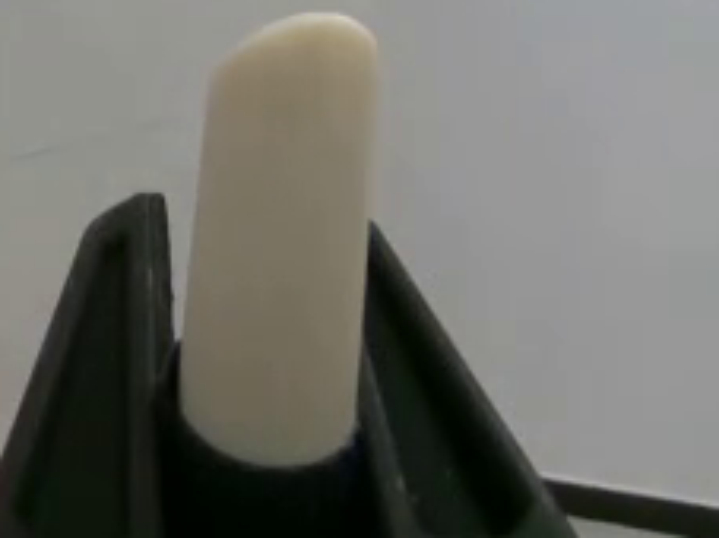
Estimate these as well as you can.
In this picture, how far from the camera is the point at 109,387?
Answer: 0.086 m
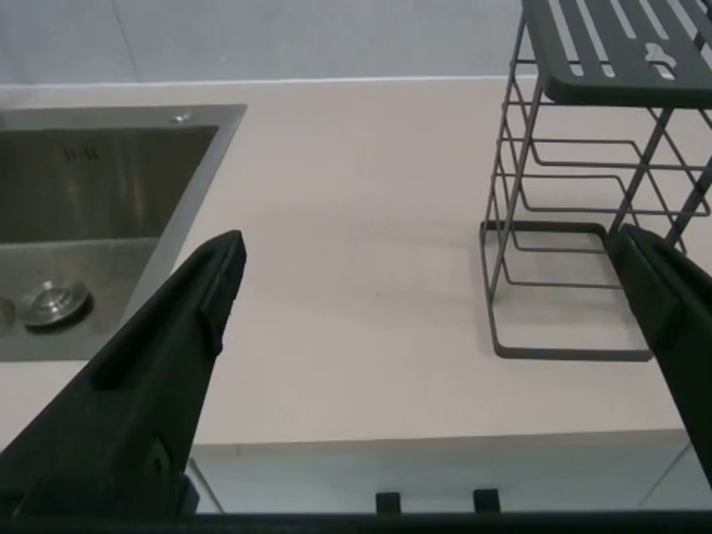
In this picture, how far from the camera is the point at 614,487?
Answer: 0.325 m
